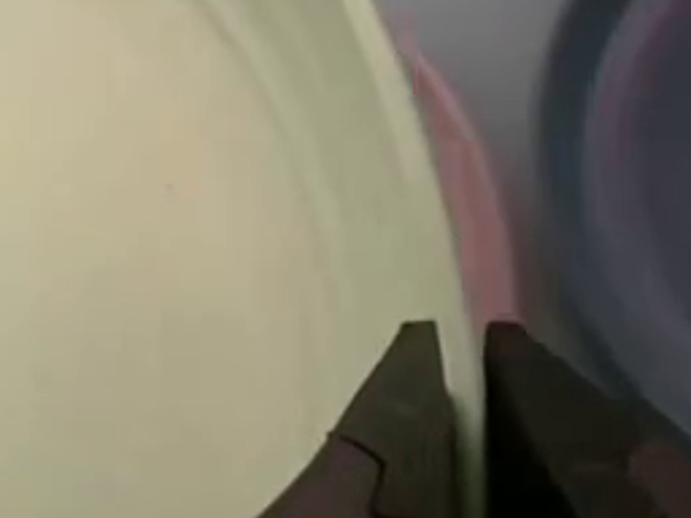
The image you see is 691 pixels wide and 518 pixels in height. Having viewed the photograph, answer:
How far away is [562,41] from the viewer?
0.223m

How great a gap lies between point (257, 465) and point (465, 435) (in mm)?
53

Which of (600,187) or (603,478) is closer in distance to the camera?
(603,478)

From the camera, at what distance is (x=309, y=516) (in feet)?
0.208

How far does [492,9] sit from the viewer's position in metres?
0.259

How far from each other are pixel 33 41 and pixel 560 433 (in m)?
0.112

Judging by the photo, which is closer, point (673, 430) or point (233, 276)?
point (233, 276)

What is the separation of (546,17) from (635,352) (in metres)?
0.102

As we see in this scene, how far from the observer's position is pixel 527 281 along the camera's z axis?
0.223 m

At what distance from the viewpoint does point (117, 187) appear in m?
0.140

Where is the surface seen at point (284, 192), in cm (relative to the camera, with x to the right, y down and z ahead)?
(-0.9, -0.9, 12.5)

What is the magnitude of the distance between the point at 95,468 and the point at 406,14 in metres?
0.176

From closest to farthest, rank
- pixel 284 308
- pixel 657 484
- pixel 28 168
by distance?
pixel 657 484 < pixel 284 308 < pixel 28 168

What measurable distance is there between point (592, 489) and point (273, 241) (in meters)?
0.070

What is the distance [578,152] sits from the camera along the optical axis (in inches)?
8.95

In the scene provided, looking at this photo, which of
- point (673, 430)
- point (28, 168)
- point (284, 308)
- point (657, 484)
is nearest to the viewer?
point (657, 484)

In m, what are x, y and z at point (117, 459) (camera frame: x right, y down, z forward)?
(-0.036, 0.032, 0.143)

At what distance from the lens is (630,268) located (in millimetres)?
214

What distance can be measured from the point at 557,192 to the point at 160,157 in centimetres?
12.2

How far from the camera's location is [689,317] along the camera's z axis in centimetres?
20.5

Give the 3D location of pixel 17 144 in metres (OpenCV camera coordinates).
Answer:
(-0.055, -0.019, 0.150)

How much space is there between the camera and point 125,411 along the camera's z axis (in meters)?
0.142
